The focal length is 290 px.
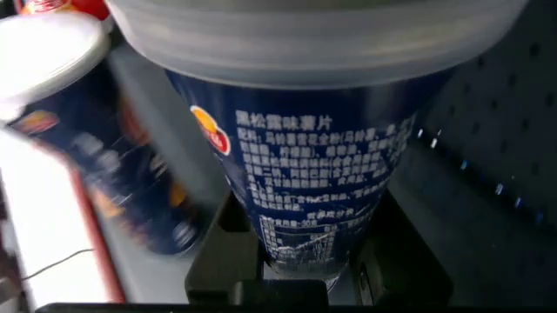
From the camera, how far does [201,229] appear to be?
278 millimetres

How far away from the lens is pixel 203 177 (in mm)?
309

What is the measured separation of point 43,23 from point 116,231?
20.7cm

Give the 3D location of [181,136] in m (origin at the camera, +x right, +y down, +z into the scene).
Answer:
(-0.115, -0.024, 0.346)

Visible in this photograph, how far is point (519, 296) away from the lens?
8.64 inches

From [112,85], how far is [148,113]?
20.5cm

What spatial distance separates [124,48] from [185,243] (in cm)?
36.4

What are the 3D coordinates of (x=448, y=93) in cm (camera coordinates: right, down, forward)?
(11.4, -4.1, 18.8)

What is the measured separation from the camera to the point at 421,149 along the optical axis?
0.230 meters

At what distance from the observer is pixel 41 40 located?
0.541 ft

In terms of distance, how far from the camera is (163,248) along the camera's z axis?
26.0 cm

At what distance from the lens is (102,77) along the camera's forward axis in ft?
0.557

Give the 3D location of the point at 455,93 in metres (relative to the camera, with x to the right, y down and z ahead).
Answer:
(0.116, -0.040, 0.184)

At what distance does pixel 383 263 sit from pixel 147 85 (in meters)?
0.413

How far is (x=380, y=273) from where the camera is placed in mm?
72

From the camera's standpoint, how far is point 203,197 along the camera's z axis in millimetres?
295

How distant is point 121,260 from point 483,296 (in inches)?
13.27
